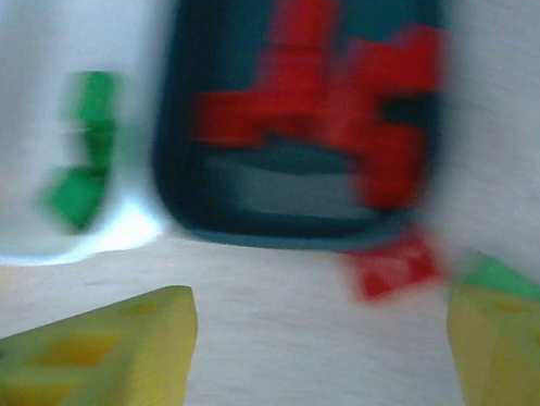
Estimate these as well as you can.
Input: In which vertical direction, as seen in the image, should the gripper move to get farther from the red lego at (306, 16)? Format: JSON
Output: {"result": "down"}
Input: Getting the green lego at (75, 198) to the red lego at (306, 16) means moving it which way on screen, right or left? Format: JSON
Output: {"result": "right"}
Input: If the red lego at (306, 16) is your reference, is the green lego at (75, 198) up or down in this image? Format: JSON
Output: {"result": "down"}
